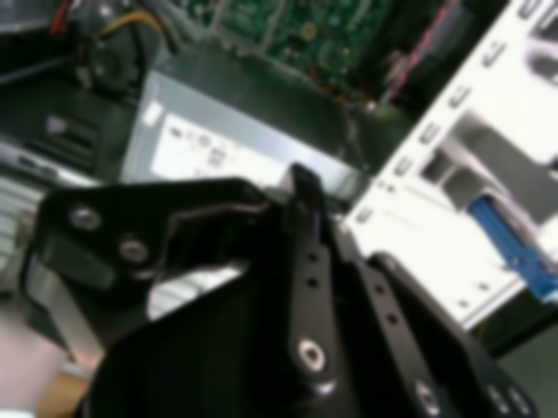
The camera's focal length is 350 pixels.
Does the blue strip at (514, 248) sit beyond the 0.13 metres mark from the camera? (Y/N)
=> Y
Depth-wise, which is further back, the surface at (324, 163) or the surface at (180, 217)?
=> the surface at (324, 163)
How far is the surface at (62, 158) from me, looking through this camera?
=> 0.216 metres
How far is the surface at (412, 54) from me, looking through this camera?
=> 0.166 metres
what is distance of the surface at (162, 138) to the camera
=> 0.206 metres
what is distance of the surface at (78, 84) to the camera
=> 0.331 metres
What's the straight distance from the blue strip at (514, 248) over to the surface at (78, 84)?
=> 0.425 metres
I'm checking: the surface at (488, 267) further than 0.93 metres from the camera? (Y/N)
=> N
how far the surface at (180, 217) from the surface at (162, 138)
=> 0.132 metres
